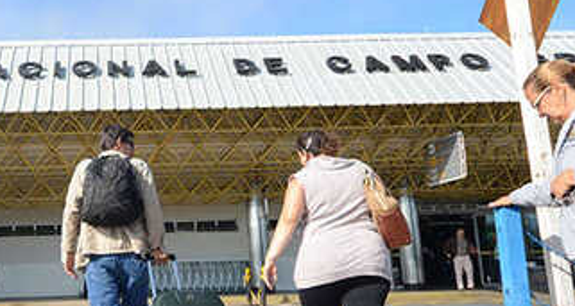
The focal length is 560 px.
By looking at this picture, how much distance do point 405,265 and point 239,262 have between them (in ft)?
19.5

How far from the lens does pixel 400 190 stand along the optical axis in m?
23.2

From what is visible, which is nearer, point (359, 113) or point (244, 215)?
point (359, 113)

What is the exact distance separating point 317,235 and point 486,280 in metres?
24.2

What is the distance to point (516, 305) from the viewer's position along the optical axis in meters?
3.26

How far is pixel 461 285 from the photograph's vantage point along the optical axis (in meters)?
20.0

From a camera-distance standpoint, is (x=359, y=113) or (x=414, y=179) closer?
(x=359, y=113)

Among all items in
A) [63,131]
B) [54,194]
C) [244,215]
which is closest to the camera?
[63,131]

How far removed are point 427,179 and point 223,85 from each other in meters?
8.83

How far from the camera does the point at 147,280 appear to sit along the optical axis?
3.33 metres

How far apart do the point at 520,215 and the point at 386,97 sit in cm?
1559

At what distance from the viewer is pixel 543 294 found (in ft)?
58.0

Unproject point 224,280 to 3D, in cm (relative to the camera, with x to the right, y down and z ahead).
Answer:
(-249, 498, 2150)

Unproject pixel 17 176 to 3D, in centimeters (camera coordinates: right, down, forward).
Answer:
(-929, 70, 1768)

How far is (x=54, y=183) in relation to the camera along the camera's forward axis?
62.0ft

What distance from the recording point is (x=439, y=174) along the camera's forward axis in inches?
383

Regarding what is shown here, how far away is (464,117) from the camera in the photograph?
19.6m

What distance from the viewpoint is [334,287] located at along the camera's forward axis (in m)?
3.08

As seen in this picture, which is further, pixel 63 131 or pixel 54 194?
pixel 54 194

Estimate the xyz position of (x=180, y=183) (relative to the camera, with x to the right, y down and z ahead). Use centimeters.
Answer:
(-403, 112, 2039)

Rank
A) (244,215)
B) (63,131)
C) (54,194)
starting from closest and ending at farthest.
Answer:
1. (63,131)
2. (54,194)
3. (244,215)

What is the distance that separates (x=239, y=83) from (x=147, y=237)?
15456mm

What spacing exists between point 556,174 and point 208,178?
18.2 meters
